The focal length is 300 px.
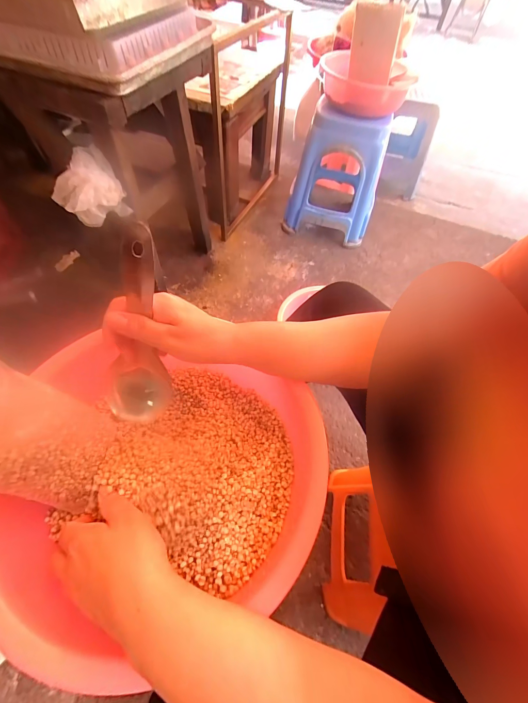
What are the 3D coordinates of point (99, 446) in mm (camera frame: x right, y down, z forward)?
(-168, 97, 307)

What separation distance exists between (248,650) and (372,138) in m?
1.277

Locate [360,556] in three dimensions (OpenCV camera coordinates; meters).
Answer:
(0.217, 0.464, 0.678)

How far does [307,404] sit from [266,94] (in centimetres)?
134.0

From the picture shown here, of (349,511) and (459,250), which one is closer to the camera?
(349,511)

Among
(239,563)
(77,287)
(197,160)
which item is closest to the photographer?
(239,563)

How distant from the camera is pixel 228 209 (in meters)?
1.297

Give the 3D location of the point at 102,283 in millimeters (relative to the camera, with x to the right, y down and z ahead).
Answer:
(-626, -266, 1165)

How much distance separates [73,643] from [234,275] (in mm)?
1058

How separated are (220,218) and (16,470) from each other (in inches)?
54.17

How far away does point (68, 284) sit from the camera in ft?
3.661

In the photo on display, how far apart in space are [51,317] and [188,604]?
1.221 meters

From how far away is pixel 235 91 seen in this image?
1.013 meters

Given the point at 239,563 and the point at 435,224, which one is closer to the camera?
the point at 239,563

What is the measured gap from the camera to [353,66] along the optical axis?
83.8 cm

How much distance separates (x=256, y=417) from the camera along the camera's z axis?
392 millimetres

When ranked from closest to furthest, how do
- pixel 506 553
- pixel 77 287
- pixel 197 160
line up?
pixel 506 553 → pixel 197 160 → pixel 77 287

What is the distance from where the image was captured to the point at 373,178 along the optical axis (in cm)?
113.0

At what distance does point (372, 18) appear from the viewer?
2.581 feet

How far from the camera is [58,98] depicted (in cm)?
57.7

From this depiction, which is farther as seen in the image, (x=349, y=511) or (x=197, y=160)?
(x=197, y=160)

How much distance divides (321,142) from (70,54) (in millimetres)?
728

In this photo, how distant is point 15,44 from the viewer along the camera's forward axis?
0.602m
